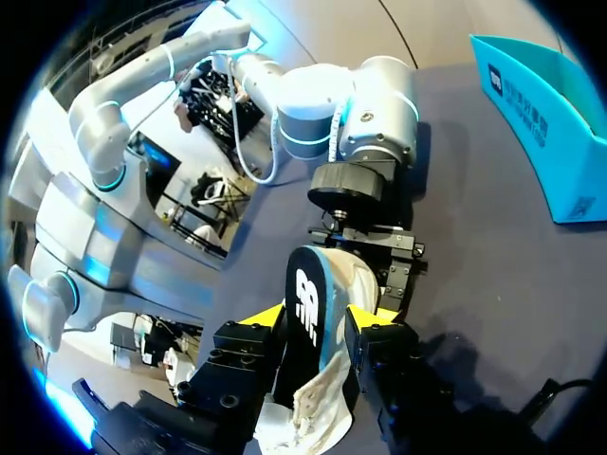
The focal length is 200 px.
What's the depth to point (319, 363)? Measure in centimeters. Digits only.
12.2
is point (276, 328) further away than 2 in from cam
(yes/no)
Yes.
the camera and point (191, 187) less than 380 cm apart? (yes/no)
Yes.
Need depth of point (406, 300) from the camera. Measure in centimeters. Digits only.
20.0
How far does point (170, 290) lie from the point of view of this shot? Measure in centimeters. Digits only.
56.4
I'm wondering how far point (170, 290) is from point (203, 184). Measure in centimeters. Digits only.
186.9
